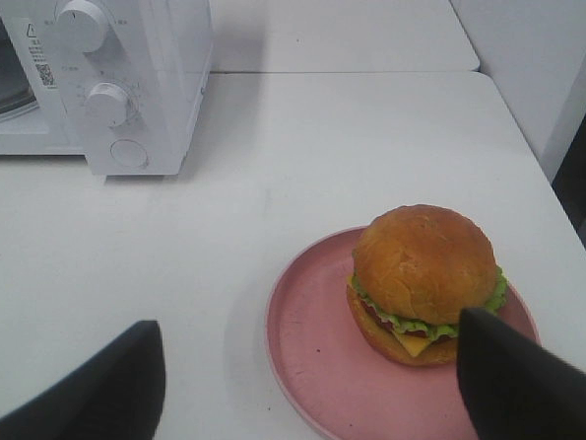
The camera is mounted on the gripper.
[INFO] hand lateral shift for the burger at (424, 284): 80mm to the right
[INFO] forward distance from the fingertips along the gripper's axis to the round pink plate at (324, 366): 223mm
